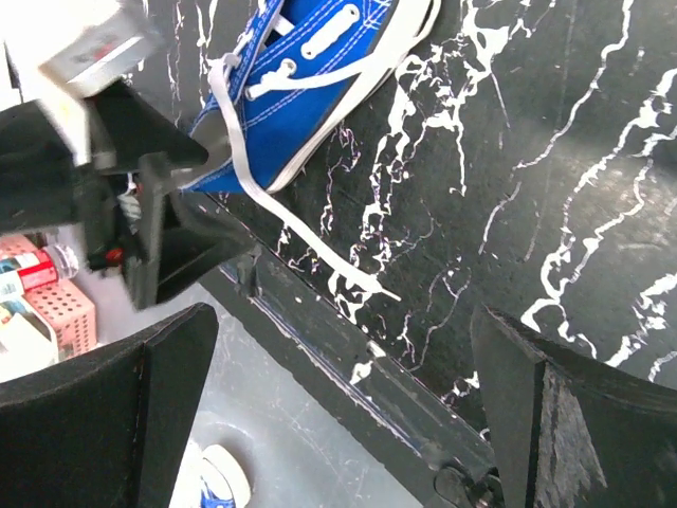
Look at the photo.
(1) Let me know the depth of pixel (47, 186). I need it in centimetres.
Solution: 23
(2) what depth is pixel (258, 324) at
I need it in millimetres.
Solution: 495
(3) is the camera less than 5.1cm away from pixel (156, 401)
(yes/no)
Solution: No
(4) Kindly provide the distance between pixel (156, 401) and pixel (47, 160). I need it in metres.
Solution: 0.17
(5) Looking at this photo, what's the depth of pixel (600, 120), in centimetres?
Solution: 22
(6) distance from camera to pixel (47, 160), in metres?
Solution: 0.22
